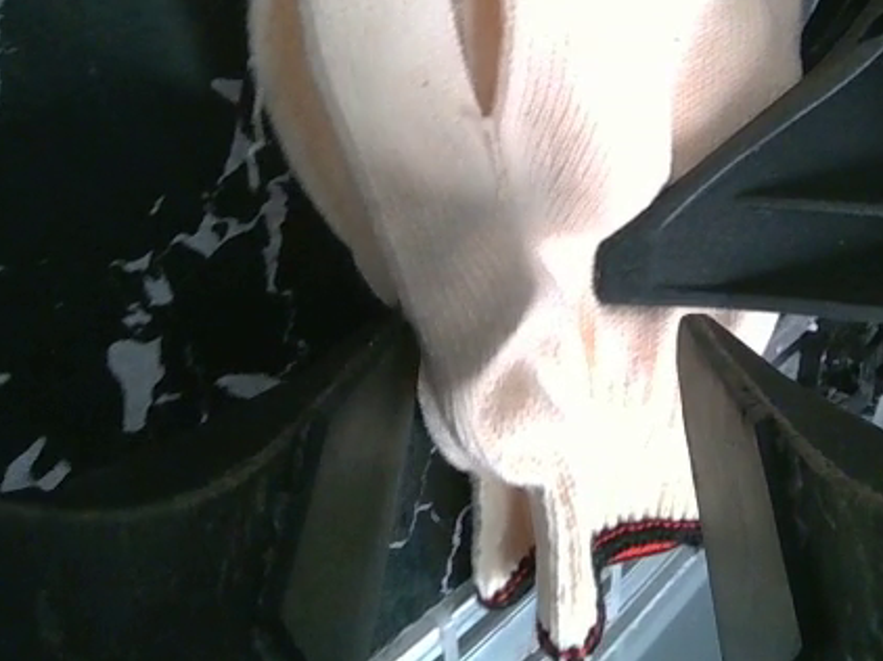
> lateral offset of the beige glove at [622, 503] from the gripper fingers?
right 1.8 centimeters
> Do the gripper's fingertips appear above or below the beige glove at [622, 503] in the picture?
above
